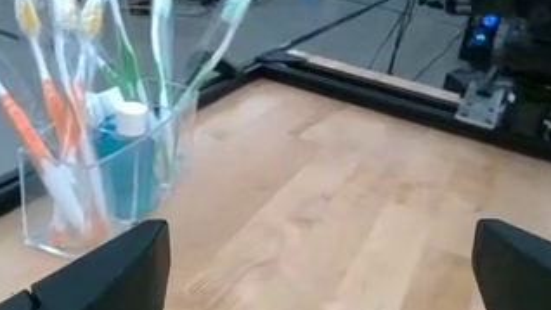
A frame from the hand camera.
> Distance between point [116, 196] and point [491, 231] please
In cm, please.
Around 35.0 centimeters
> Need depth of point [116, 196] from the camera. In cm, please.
Around 41.5 centimeters
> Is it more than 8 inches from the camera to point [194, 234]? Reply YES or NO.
YES
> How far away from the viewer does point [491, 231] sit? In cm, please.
Around 10.1 centimeters
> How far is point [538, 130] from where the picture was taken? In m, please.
Around 0.699 meters
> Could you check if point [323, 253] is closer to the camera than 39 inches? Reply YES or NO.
YES
